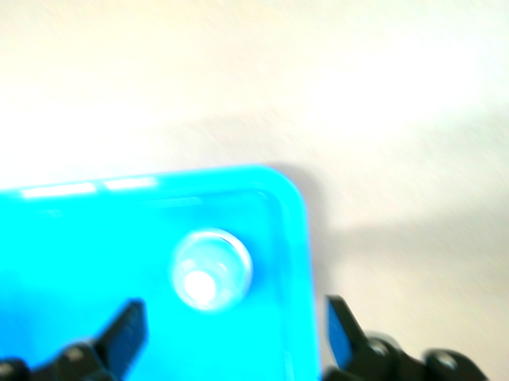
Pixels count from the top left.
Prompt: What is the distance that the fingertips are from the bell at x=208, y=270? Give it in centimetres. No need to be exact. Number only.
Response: 7

